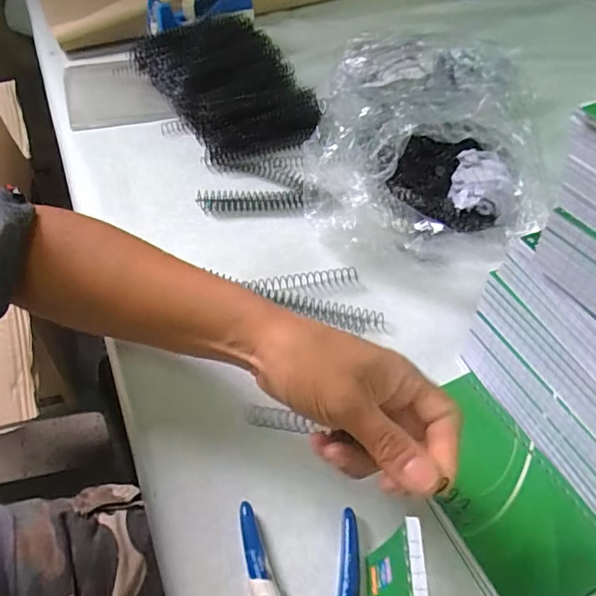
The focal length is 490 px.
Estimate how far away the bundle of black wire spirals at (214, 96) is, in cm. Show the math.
Edges: (181, 25), (286, 149)
True span: about 20.7 cm
Span in pixels = sqrt((286 - 181)^2 + (149 - 25)^2) = 162 px
Distance from the camera = focal length * true span / span in pixels = 490 * 20.7 / 162 = 62.6 cm
